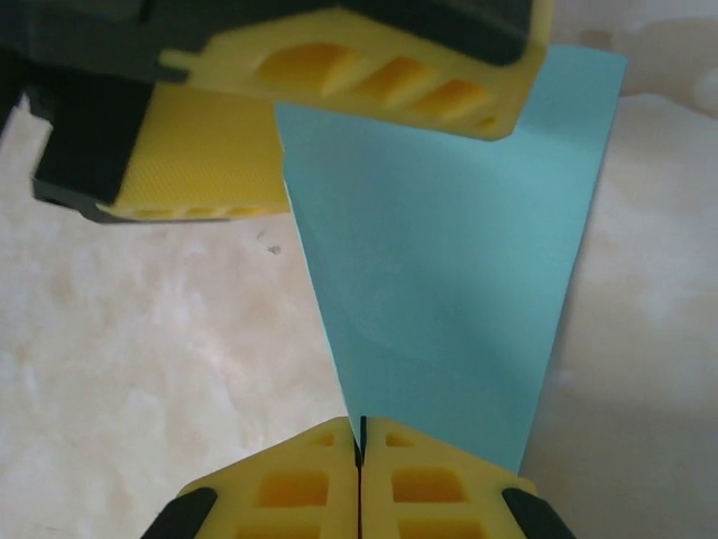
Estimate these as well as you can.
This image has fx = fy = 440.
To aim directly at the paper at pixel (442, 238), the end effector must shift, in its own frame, up.
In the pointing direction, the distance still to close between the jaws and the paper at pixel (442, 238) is 4cm.
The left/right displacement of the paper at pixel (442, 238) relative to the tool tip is 2cm right.
